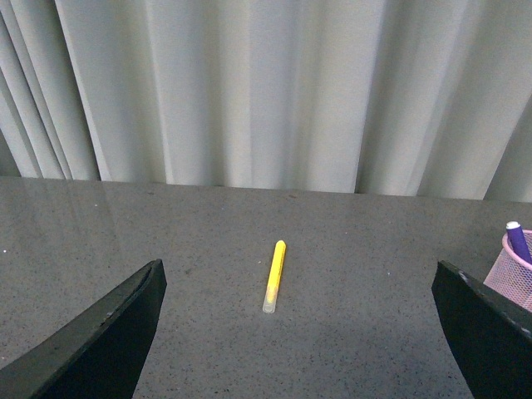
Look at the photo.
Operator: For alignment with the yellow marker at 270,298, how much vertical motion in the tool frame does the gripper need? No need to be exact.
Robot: 25 centimeters down.
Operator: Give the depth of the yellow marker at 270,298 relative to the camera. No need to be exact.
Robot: Around 43 centimeters.
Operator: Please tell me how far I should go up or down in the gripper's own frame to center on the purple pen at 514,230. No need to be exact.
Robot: 16 centimeters down.
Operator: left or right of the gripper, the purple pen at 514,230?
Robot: Right.
